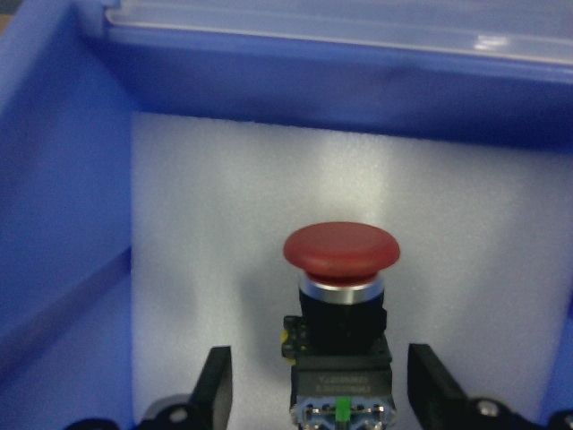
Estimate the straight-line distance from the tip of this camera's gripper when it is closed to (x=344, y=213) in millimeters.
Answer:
59

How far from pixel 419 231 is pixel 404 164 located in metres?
0.03

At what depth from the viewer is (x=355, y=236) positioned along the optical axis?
143mm

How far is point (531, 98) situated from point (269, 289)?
11.2 centimetres

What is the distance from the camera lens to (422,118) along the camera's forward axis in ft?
0.46

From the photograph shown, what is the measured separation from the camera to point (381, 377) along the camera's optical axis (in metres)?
0.14

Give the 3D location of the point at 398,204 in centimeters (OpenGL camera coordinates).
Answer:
(4.2, 0.4, -15.9)

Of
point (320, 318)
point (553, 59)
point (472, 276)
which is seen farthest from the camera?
point (472, 276)

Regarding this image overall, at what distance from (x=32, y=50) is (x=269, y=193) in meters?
0.09

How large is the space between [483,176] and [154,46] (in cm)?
12.1

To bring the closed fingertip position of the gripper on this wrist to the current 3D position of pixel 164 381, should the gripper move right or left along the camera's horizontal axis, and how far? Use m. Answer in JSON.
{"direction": "left", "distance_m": 0.065}

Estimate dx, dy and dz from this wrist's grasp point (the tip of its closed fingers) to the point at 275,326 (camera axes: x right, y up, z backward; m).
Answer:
(-0.017, 0.012, -0.012)

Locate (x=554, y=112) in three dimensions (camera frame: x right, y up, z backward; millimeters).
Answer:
(83, 32, -129)

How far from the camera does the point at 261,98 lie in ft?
0.45

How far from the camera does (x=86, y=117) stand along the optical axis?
12.1 cm

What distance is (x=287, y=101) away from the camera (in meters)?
0.14

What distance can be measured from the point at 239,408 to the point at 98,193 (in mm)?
110

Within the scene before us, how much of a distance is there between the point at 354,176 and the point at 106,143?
0.286ft

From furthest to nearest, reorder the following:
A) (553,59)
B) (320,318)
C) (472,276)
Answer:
(472,276) → (320,318) → (553,59)

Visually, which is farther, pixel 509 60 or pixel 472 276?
pixel 472 276

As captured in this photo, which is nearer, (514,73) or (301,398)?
(514,73)

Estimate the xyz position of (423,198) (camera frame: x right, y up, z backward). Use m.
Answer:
(0.051, 0.006, -0.158)

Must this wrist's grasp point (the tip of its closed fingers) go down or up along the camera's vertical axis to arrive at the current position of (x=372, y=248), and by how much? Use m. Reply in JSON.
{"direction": "up", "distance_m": 0.047}

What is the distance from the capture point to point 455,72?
0.376 ft

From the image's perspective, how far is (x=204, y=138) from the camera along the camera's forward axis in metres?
0.16

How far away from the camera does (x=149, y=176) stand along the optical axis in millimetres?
159
